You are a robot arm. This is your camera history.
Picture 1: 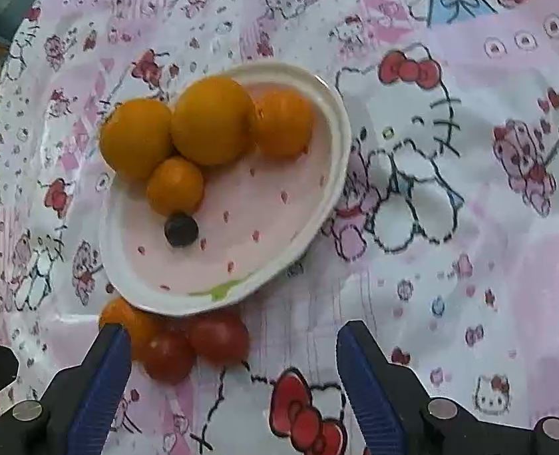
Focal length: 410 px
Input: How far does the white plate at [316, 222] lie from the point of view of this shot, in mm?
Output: Maybe 214 mm.
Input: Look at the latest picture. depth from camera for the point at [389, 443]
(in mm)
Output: 77 mm, roughly.
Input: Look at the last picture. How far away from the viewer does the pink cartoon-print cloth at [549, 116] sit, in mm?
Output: The camera is 184 mm from the pink cartoon-print cloth at [549, 116].
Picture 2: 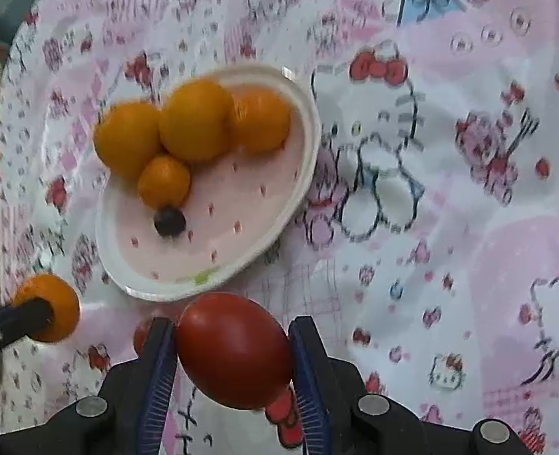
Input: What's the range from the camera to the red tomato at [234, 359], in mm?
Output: Close to 108 mm.
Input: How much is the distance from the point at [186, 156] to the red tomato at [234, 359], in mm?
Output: Just about 214 mm.
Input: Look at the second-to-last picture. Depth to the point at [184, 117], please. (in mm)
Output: Estimated at 263 mm.
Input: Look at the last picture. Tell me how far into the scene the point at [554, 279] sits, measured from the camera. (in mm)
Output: The point at [554, 279] sits about 161 mm away.
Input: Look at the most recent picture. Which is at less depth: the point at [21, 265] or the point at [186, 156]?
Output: That would be the point at [186, 156].
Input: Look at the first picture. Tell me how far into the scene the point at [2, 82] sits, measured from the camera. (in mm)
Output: That's 442 mm.
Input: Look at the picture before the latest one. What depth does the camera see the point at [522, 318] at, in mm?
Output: Roughly 159 mm.
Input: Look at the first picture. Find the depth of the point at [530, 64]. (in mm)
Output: I'd estimate 194 mm.
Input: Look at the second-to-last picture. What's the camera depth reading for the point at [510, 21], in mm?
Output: Depth: 209 mm.
